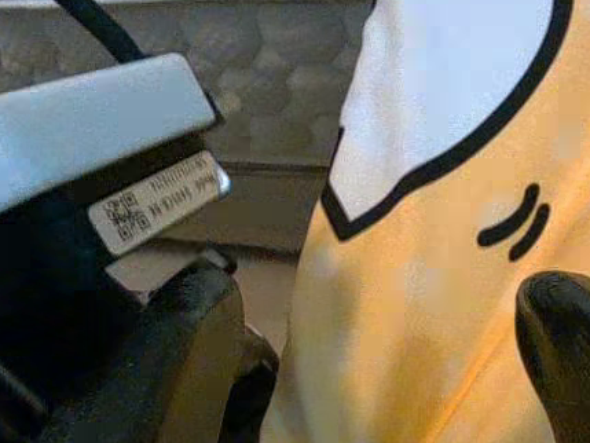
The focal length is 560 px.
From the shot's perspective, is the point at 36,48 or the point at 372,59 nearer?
the point at 372,59

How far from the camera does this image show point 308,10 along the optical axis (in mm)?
410

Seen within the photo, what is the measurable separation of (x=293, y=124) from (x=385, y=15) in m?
0.35

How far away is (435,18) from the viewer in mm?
188

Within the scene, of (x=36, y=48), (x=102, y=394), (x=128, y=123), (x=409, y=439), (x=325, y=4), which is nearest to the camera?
(x=102, y=394)

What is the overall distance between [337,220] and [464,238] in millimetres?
44

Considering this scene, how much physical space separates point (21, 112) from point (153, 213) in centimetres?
2.7

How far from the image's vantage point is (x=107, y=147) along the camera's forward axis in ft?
0.32

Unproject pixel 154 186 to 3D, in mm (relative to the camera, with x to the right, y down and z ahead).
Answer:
(-25, -6, 104)

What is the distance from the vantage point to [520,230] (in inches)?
6.23

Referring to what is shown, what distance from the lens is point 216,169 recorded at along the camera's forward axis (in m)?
0.12

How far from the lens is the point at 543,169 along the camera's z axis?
0.16 metres

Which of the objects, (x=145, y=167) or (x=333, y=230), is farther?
(x=333, y=230)

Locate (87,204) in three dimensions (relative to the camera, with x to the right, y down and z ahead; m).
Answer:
(-0.034, -0.003, 0.095)

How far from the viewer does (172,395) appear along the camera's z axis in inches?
2.67

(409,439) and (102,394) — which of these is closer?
(102,394)

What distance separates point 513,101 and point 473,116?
0.041ft

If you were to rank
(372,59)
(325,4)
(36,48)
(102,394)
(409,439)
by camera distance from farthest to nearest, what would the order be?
(36,48), (325,4), (372,59), (409,439), (102,394)

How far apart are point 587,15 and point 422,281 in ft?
0.30

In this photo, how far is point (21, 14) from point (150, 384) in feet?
1.71

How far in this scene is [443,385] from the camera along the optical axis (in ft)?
0.53

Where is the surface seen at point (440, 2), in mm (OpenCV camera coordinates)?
(50, -74, 189)

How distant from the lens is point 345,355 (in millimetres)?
170
